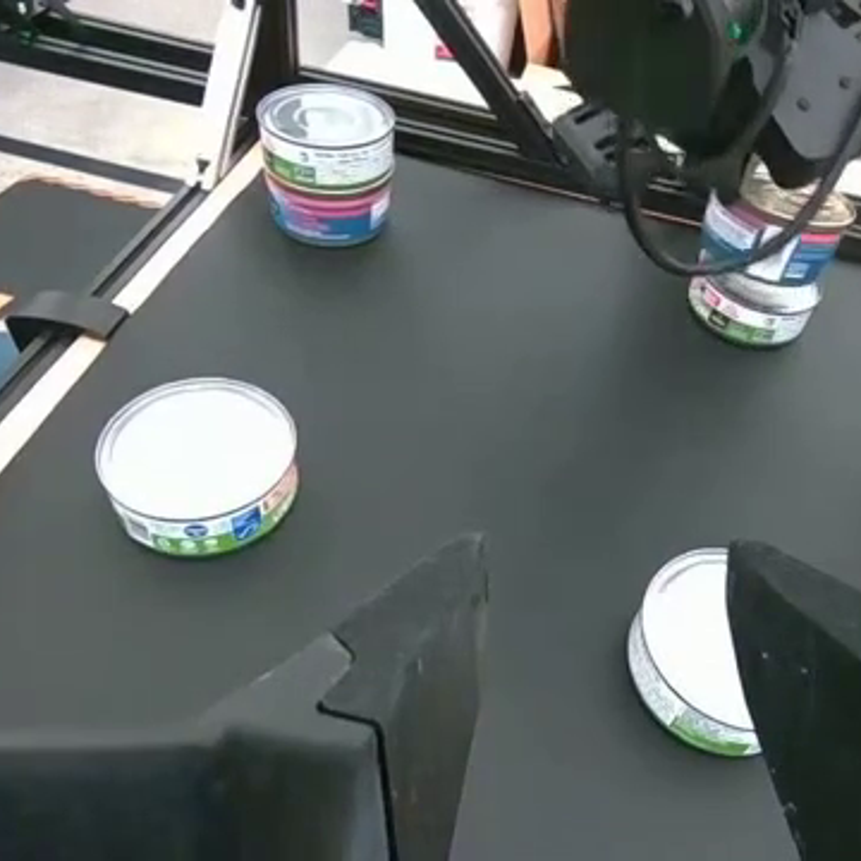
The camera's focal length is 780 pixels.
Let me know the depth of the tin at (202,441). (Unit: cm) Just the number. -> 35.4
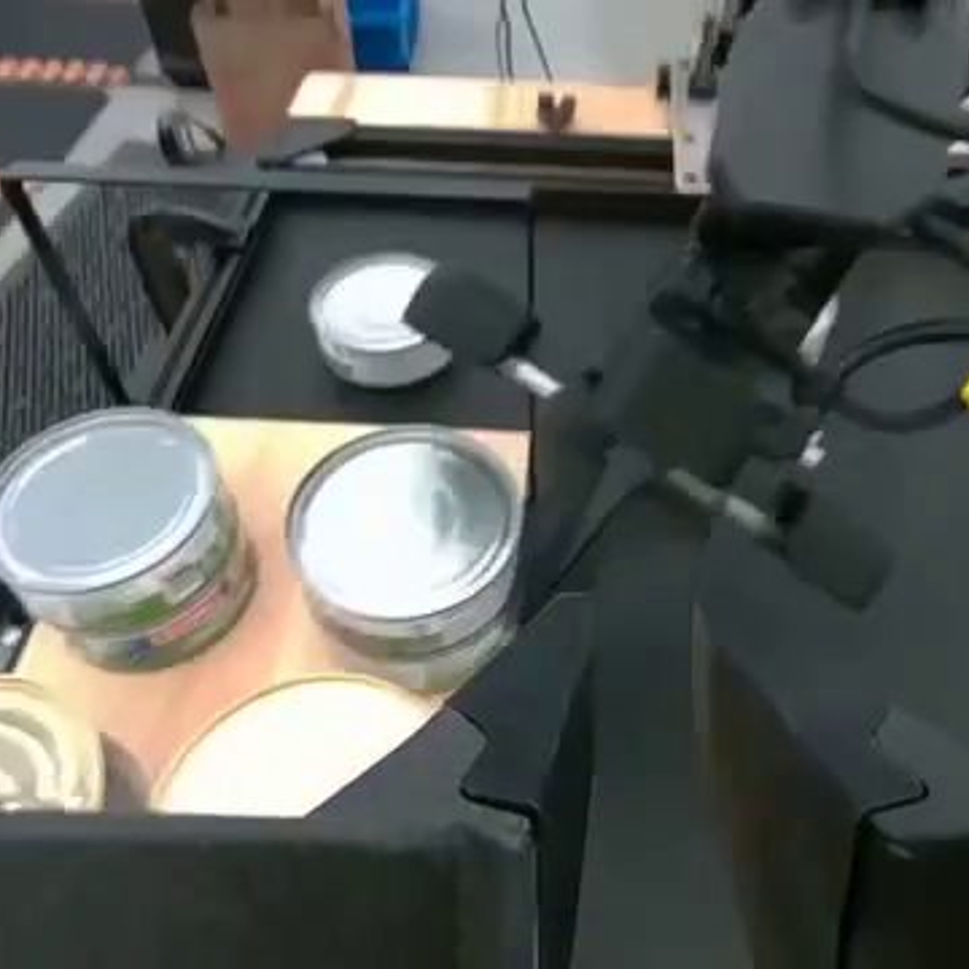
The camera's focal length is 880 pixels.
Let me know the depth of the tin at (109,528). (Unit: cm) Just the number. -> 31.0
